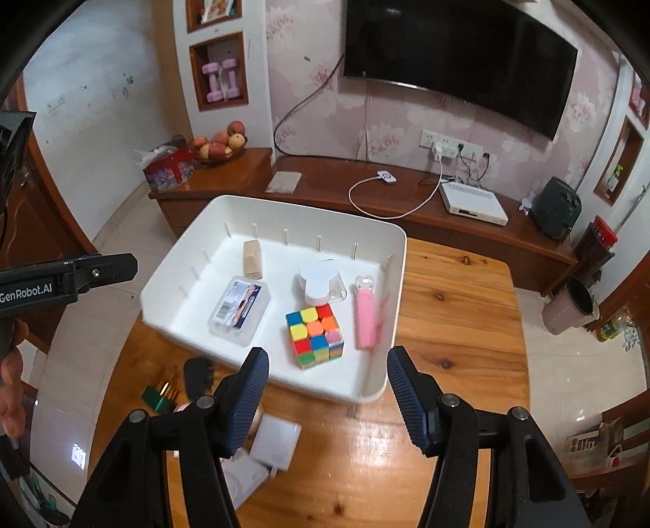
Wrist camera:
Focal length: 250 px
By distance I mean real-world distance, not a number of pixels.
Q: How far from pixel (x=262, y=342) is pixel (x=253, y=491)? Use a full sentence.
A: Pixel (x=253, y=491) and pixel (x=262, y=342) are 7.6 inches apart.
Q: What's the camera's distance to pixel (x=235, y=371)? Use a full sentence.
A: Pixel (x=235, y=371) is at a depth of 11.4 inches.
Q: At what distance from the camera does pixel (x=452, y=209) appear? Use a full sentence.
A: The camera is separated from pixel (x=452, y=209) by 36.2 inches.
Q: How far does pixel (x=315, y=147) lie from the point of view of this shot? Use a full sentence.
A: Pixel (x=315, y=147) sits 44.6 inches from the camera.
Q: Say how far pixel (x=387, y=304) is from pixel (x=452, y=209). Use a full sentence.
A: The 3D distance between pixel (x=387, y=304) and pixel (x=452, y=209) comes to 32.3 inches.
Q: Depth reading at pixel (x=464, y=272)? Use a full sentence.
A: The depth at pixel (x=464, y=272) is 15.8 inches.
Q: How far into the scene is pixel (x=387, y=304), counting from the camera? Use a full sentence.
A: Pixel (x=387, y=304) sits 12.4 inches from the camera.
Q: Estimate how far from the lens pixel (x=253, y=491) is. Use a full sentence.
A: Pixel (x=253, y=491) lies at roughly 7.7 inches from the camera.
